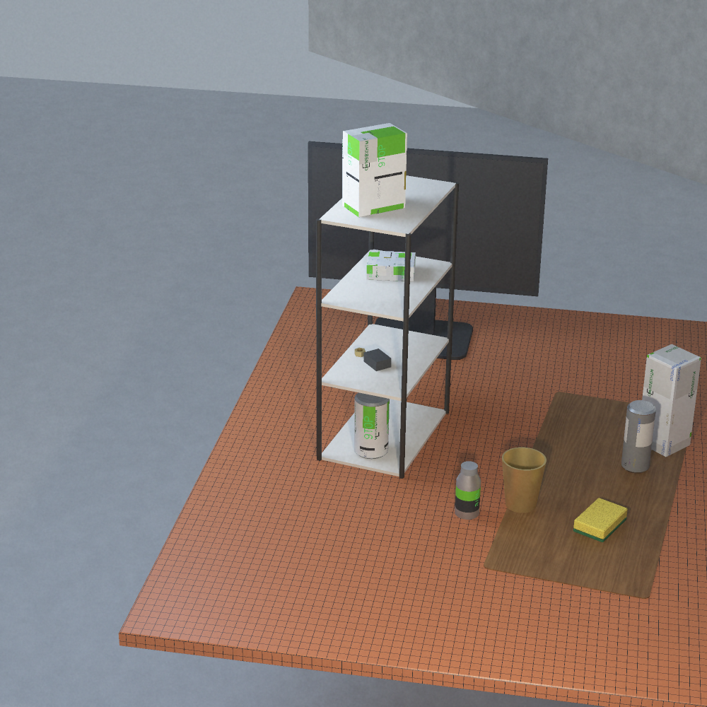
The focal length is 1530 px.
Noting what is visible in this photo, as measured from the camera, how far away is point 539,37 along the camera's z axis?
22.559 feet

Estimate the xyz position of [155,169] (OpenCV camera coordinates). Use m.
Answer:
(-0.846, -0.785, 6.543)

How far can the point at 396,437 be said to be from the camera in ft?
9.87

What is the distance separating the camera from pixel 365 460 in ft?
9.62

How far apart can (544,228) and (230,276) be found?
1286 mm

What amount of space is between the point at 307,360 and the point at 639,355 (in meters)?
0.72

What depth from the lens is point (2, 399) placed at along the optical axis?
15.613 feet

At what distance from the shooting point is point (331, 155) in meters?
3.23

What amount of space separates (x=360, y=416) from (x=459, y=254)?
552 millimetres

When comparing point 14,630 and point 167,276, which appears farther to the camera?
point 167,276

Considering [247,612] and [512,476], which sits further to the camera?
[512,476]

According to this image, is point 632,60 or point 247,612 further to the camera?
point 632,60

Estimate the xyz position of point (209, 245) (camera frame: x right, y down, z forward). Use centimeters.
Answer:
(-54.7, -41.0, 582.9)

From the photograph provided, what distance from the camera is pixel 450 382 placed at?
121.08 inches

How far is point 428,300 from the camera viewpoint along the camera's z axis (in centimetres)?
335.9

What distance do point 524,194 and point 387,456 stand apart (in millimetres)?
653

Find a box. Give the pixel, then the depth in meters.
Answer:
[388, 266], 2.866 meters

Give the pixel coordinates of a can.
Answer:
(371, 425)

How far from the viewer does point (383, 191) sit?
8.956 ft
